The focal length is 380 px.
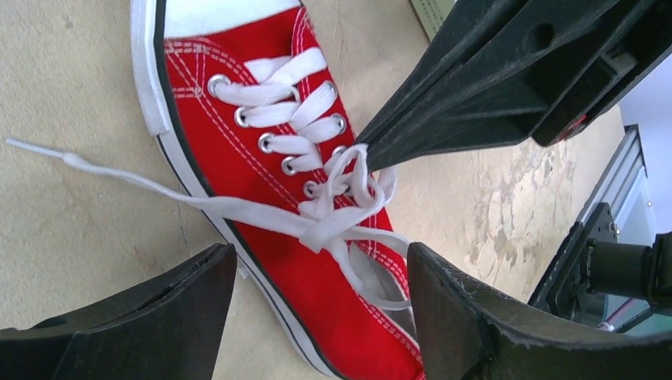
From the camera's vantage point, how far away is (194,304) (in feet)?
0.348

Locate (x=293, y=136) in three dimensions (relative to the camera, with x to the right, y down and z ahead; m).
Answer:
(-0.020, -0.025, 0.176)

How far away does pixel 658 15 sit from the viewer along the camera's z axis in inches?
4.86

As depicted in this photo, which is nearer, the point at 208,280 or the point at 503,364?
the point at 503,364

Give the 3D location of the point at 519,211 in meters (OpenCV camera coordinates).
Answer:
(0.190, 0.022, 0.385)

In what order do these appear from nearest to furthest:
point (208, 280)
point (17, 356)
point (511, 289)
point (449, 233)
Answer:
point (17, 356) → point (208, 280) → point (449, 233) → point (511, 289)

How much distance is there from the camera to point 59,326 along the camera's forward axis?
0.068 m

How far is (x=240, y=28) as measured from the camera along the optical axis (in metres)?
0.157

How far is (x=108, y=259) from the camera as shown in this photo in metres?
0.164

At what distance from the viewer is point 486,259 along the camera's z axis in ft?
1.134

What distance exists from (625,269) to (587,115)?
35.9 cm

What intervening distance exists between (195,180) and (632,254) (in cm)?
47.5

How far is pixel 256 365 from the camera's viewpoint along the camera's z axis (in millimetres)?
206

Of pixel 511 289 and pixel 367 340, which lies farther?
pixel 511 289

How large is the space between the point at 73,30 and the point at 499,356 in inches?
7.55

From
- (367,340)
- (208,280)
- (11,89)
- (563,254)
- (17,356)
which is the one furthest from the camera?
(563,254)

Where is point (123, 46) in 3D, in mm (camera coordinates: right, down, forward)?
(-95, -64, 168)

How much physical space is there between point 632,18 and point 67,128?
0.211m

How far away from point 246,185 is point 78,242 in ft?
0.237

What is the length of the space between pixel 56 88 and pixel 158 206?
6.3cm

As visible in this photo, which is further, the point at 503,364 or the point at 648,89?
the point at 648,89

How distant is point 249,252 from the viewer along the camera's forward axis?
18.1 cm

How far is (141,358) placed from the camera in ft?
0.256
